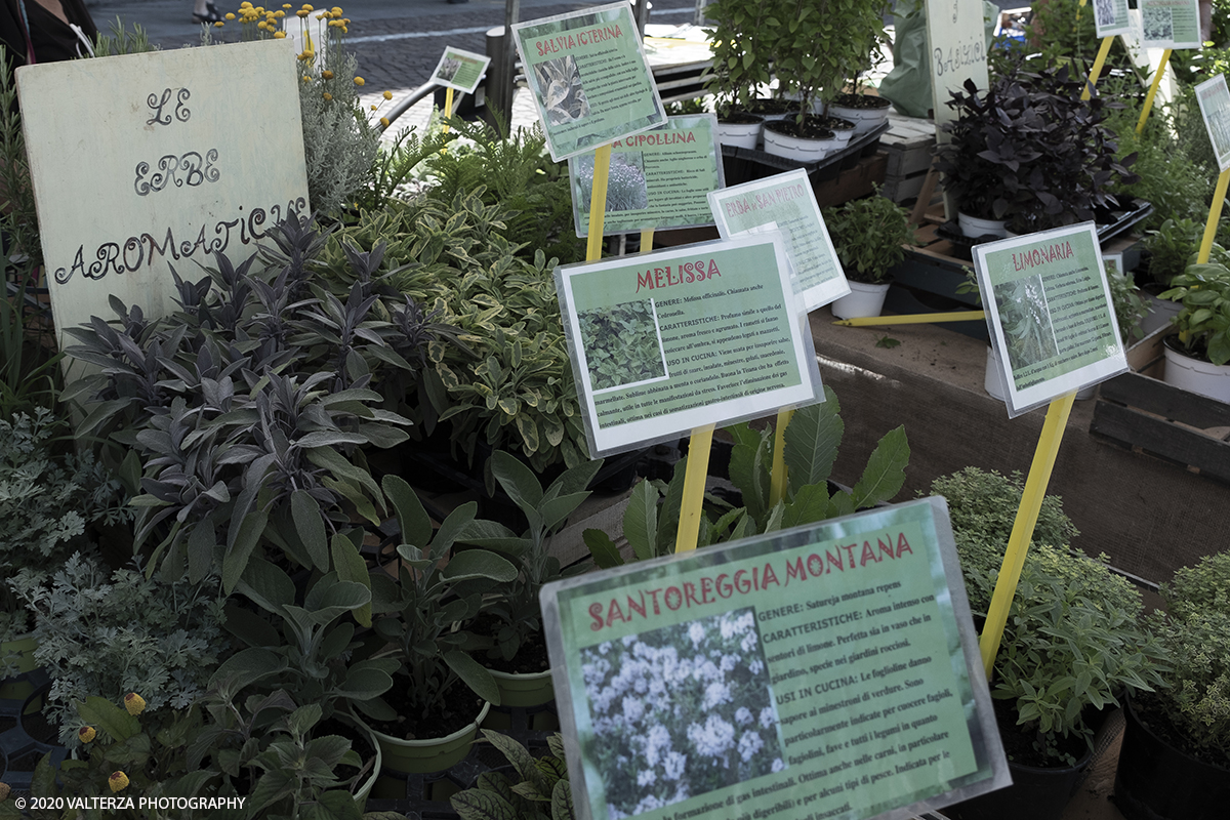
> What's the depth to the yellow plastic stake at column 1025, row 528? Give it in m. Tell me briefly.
That's 1.07 meters.
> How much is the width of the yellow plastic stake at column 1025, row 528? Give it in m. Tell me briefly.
The yellow plastic stake at column 1025, row 528: about 0.02 meters.
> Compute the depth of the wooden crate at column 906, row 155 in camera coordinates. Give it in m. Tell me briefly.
That's 2.27 meters.
